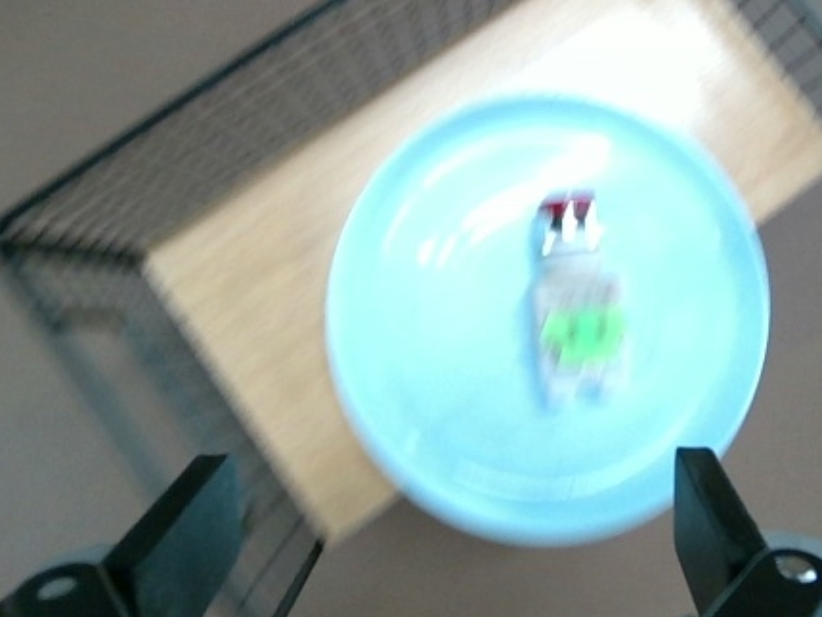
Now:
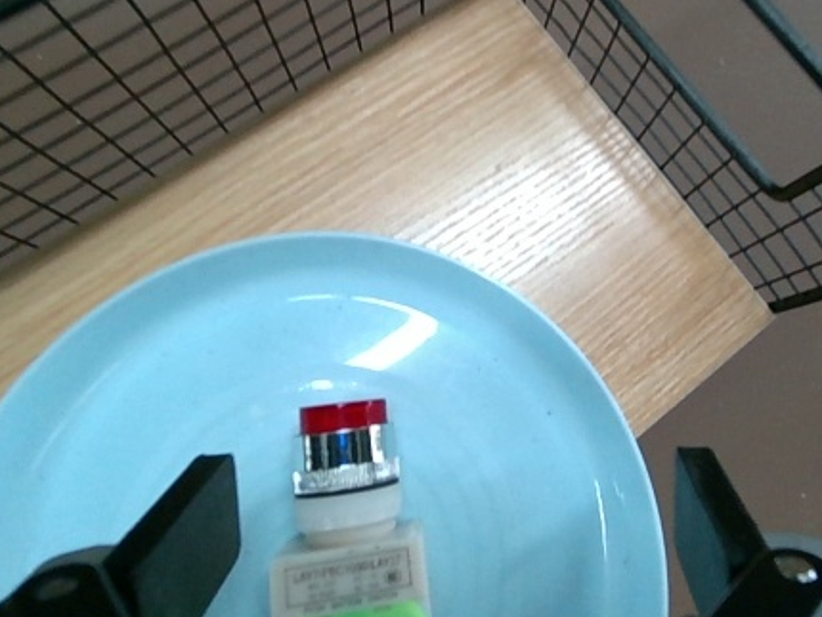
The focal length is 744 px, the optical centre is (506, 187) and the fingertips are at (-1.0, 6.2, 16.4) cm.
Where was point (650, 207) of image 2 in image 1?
[761, 76]
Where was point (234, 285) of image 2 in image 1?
[489, 123]
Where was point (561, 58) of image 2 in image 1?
out of view
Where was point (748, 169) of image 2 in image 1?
out of view
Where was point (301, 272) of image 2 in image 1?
[531, 116]
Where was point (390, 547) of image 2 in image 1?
[604, 279]
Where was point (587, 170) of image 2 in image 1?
[716, 51]
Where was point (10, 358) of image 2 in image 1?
[347, 168]
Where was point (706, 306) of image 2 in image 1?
[797, 146]
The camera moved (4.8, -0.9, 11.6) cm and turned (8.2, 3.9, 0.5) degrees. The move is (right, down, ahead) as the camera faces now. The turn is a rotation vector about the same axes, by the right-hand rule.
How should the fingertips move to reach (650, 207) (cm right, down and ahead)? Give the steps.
Same point in image 1: (761, 76)
Lens distortion: small
Corrected for the turn = (761, 76) rotated by (-8.2, -3.9, -0.5) degrees = (703, 183)
Parallax in x = 703 - 650 = 53 px
Pixels from centre = 703 - 506 = 197 px
Depth = (focal length * move right - pixels from centre * move ahead) / parallax = (744 * 4.8 - 197 * 11.6) / 53 = (3571.2 - 2285.2) / 53 = 1286 / 53 = 24.3 cm
Right of the camera = (x - centre x) * depth / focal length = (650 - 506) * 24.3 / 744 = 4.7 cm
Down from the camera = (y - centre y) * depth / focal length = (207 - 187) * 24.3 / 744 = 0.7 cm
Offset = (right, down, depth) - fingertips = (4.7, 0.7, 24.3) - (-1.0, 6.2, 16.4) = (5.7, -5.5, 7.9) cm
Is that point where the fingertips would close? no
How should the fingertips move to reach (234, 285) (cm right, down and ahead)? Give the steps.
Same point in image 1: (489, 123)
Lens distortion: small
Corrected for the turn = (489, 123) rotated by (-8.2, -3.9, -0.5) degrees = (438, 230)
Parallax in x = 438 - 234 = 204 px
Pixels from centre = 438 - 506 = -68 px
Depth = (focal length * move right - pixels from centre * move ahead) / parallax = (744 * 4.8 - (-68) * 11.6) / 204 = (3571.2 - (-788.8)) / 204 = 4360 / 204 = 21.4 cm
Right of the camera = (x - centre x) * depth / focal length = (234 - 506) * 21.4 / 744 = -7.8 cm
Down from the camera = (y - centre y) * depth / focal length = (285 - 187) * 21.4 / 744 = 2.8 cm
Offset = (right, down, depth) - fingertips = (-7.8, 2.8, 21.4) - (-1.0, 6.2, 16.4) = (-6.8, -3.4, 5.0) cm
Is that point where the fingertips would close? no
